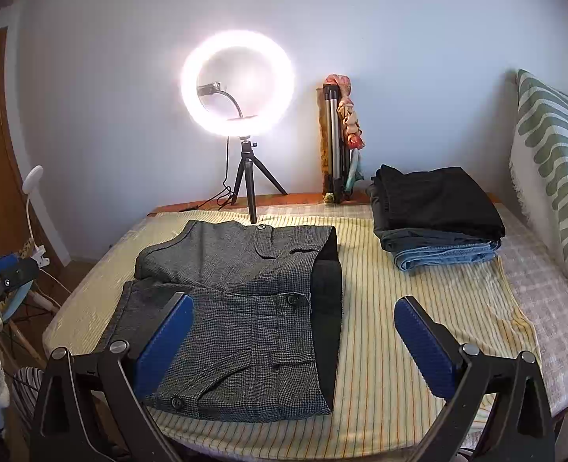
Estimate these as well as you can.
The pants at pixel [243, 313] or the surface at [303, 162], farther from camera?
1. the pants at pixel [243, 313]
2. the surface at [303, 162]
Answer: 2
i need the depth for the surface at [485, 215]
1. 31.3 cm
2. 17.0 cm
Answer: 1
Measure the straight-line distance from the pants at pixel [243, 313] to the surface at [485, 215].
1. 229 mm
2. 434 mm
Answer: 2
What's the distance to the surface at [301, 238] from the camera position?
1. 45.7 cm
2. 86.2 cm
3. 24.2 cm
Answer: 1
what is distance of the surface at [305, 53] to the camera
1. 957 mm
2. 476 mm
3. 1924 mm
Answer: 2
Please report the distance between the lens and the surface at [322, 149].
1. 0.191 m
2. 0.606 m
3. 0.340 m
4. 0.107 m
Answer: 2
